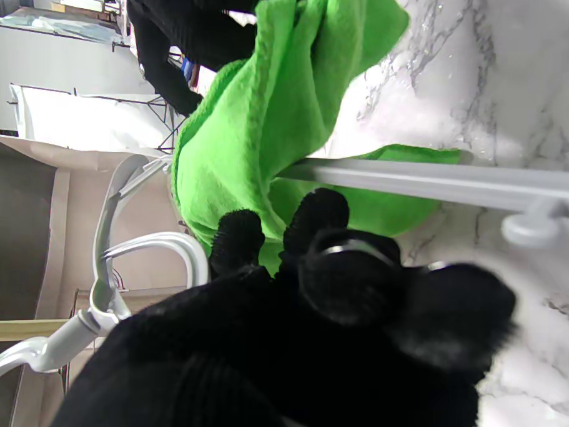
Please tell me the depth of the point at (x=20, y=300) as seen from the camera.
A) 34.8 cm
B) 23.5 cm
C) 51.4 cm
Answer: C) 51.4 cm
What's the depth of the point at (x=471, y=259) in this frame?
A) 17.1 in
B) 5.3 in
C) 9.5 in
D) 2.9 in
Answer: C) 9.5 in
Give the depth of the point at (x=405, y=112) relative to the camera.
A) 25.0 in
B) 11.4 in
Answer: B) 11.4 in
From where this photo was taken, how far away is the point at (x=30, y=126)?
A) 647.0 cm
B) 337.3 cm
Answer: B) 337.3 cm
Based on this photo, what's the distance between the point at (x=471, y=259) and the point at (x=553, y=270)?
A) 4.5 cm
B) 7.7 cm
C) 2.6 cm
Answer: A) 4.5 cm
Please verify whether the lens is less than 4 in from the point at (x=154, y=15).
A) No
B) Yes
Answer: A) No
